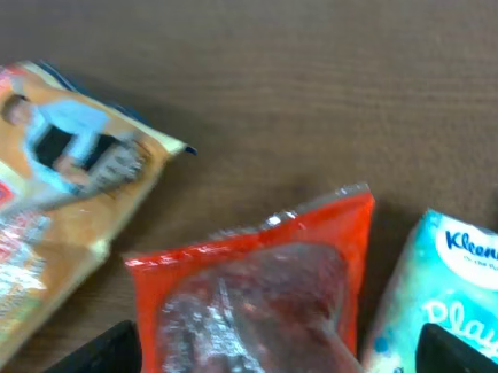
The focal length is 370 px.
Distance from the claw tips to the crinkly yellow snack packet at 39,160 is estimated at 15 centimeters.
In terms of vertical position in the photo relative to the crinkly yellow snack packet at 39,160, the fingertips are further down.
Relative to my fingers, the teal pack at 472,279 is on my right.
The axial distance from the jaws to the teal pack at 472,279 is 4 centimeters.
